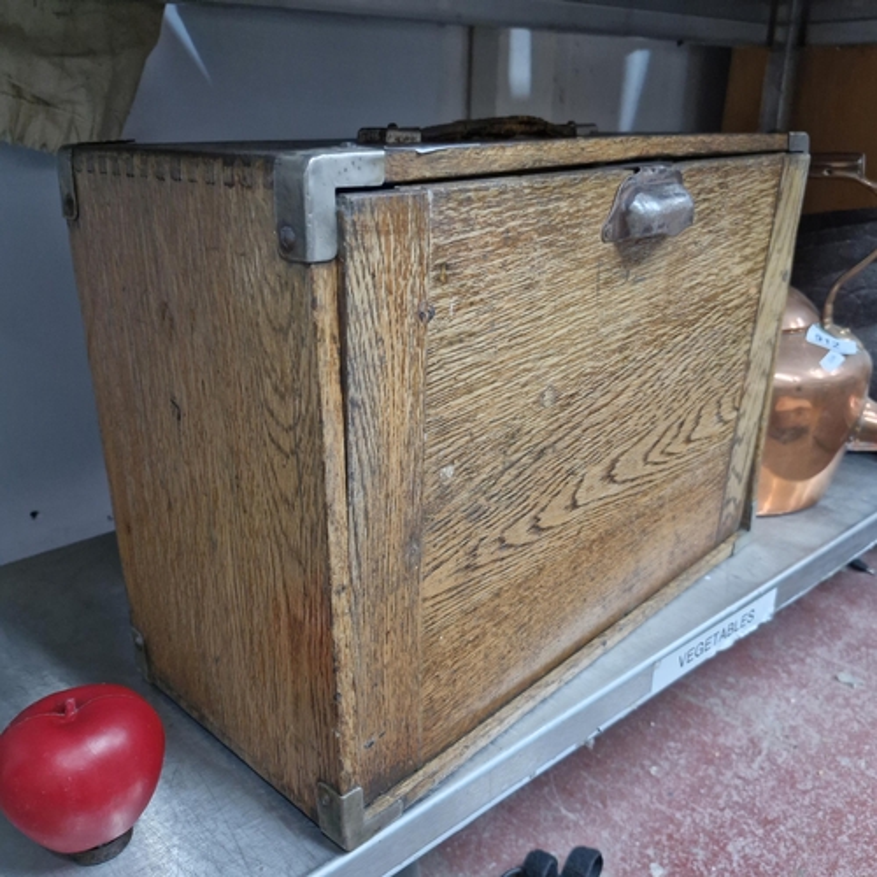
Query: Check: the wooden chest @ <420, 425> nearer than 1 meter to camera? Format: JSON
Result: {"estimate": true}
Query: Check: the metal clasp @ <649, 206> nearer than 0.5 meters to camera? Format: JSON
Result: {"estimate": false}
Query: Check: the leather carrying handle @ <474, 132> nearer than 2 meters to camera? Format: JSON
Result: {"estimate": true}
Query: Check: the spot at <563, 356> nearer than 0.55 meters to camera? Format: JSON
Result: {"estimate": false}
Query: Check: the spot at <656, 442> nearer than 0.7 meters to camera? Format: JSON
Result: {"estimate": false}
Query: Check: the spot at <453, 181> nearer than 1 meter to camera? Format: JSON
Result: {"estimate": true}
